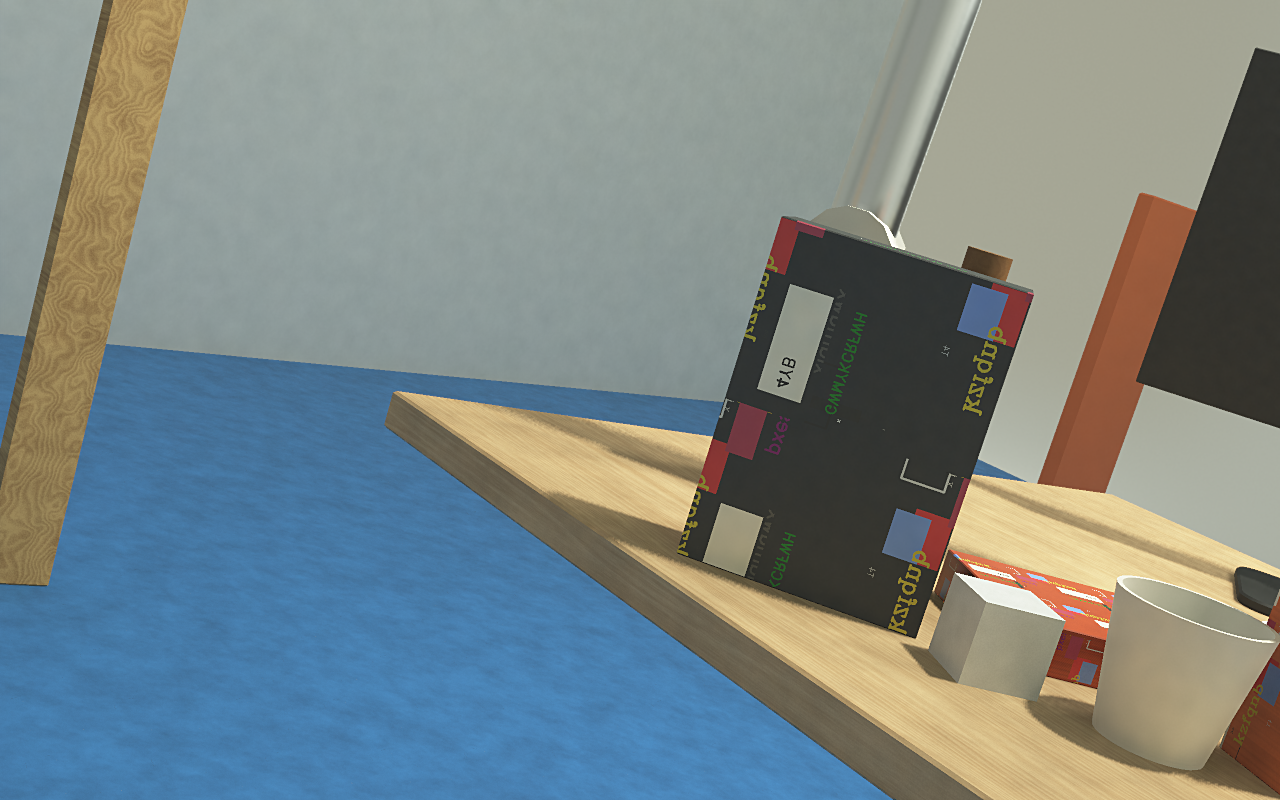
point-to-point distance the block seen at <996, 637>–the box seen at <853, 423> (centimetres): 15
point-to-point distance the spot at pixel <283, 123>–the cup seen at <1175, 671> (centimetres): 378
point-to-point distance the spot at pixel <1257, 288>–the spot at pixel <501, 332> (centimetres): 388
point-to-point distance the spot at pixel <1103, 733>–the spot at pixel <300, 275> (centimetres): 387
point-to-point distance the spot at pixel <1261, 582>–the spot at pixel <960, 543> (centimetres): 36
the spot at pixel <1257, 288> compared to the block seen at <996, 637>, nearer: block seen at <996, 637>
depth of the cup seen at <1175, 671> (centimetres): 83
camera depth of the box seen at <853, 423> (centimetres): 94
